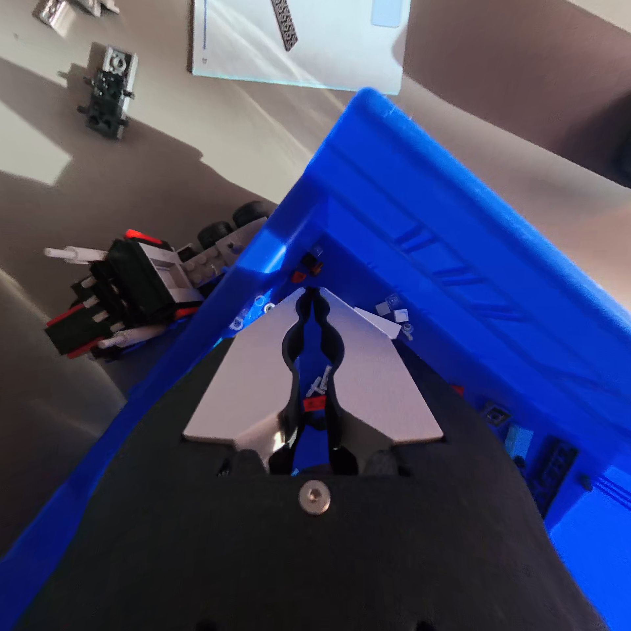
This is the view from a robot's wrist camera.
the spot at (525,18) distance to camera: 16 cm
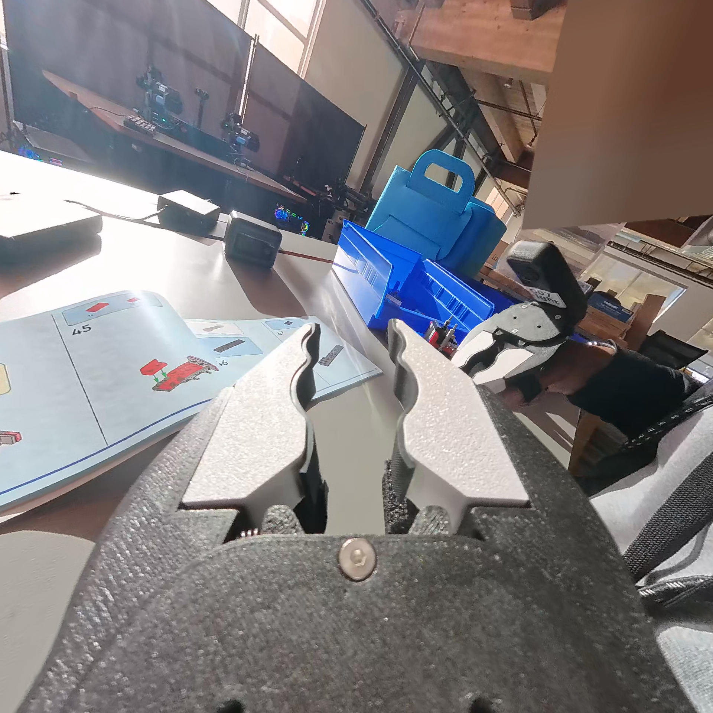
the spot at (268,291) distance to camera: 42 cm
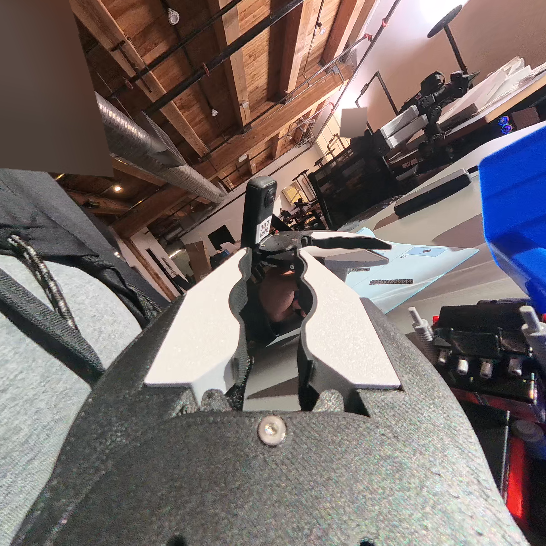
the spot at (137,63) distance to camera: 252 cm
